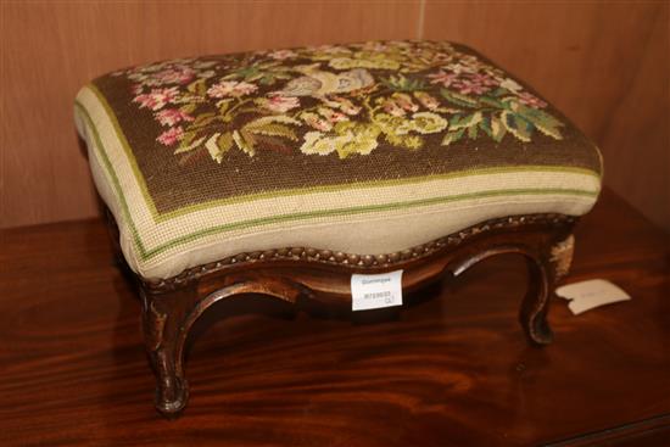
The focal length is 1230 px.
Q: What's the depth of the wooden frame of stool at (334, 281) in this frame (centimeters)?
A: 99.5 cm.
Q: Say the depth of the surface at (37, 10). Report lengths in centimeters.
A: 114.2 cm.
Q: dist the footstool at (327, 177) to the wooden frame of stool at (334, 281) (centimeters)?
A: 10.2 cm.
